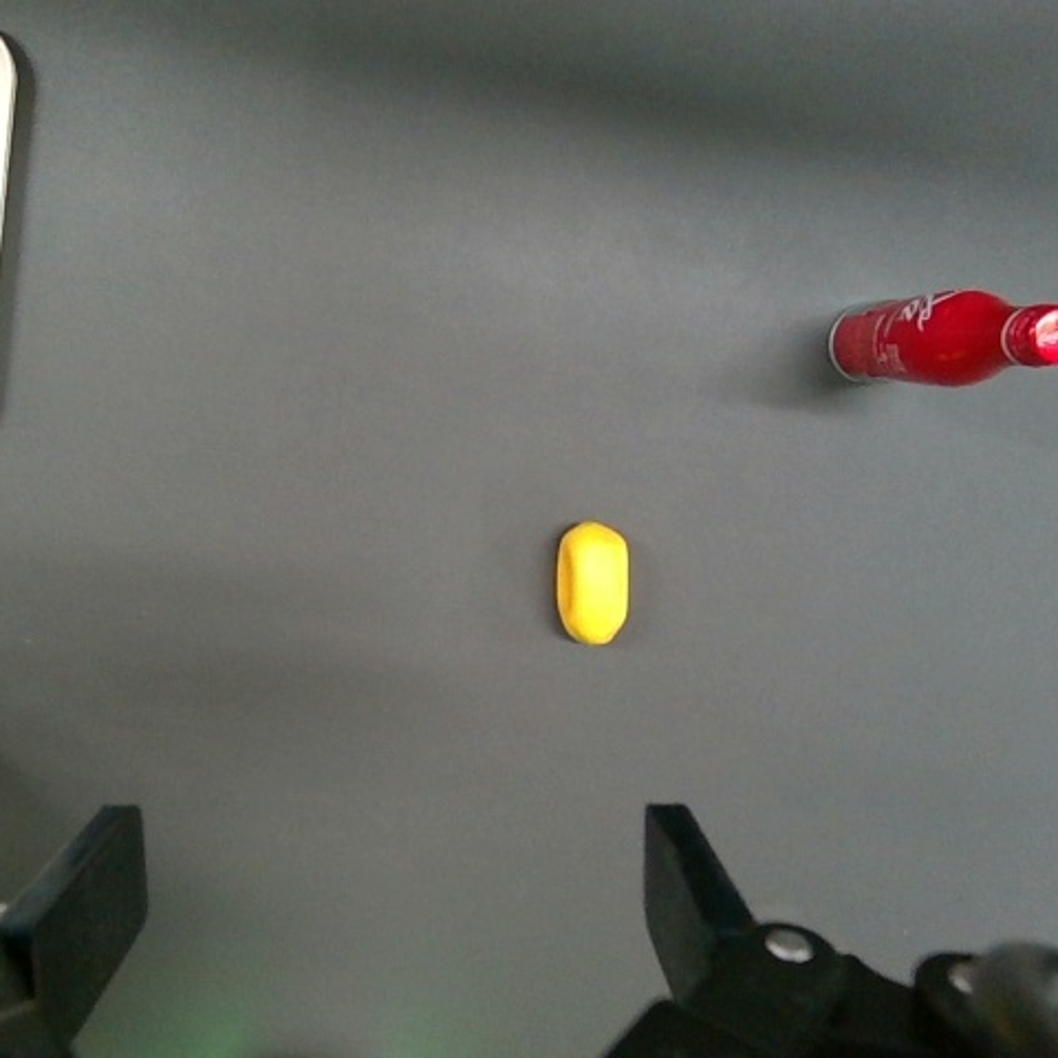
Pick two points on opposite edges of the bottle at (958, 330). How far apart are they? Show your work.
Real size ≈ 4.8 cm
Edge pixels: (958, 292), (958, 384)
Size in pixels = 384 - 292 = 92 px
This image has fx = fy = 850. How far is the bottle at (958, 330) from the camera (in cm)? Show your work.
Depth = focal length × real size / size in pixels = 850 × 4.8 / 92 = 44.3 cm
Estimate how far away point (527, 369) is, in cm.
56.5
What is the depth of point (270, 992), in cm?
65.1
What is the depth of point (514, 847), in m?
0.627
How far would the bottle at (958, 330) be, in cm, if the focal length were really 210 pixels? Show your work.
Depth = focal length × real size / size in pixels = 210 × 4.8 / 92 = 11.0 cm
